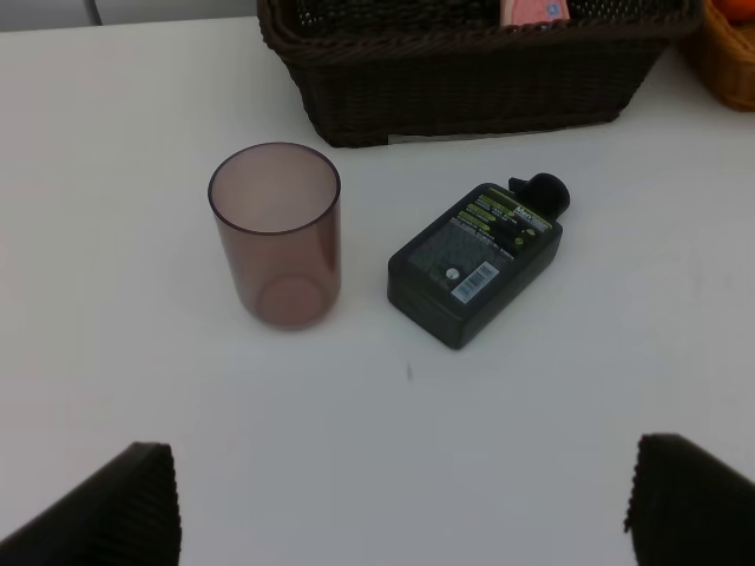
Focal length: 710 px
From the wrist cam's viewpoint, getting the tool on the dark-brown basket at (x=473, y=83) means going up.
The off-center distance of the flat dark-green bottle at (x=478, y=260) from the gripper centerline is 0.06m to the right.
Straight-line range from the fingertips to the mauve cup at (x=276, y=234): 0.25m.
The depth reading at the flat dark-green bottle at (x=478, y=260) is 0.43m.
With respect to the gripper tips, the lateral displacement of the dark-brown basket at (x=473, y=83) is 0.06m to the right.
